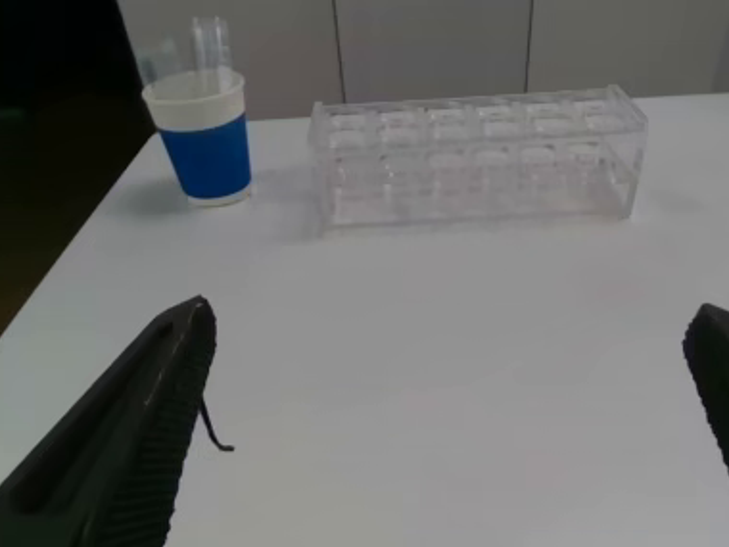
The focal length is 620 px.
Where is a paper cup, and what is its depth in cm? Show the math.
Pixel: (196, 102)
Edge pixels: (191, 71), (202, 203)
Apparent size = sqrt((202 - 191)^2 + (203 - 71)^2) = 132 px
Physical size ≈ 10.2 cm
Depth = focal length * physical size / apparent size = 620 * 10.2 / 132 = 47.9 cm
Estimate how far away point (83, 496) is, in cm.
7.3
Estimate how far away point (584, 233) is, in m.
0.454
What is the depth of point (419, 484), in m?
0.297
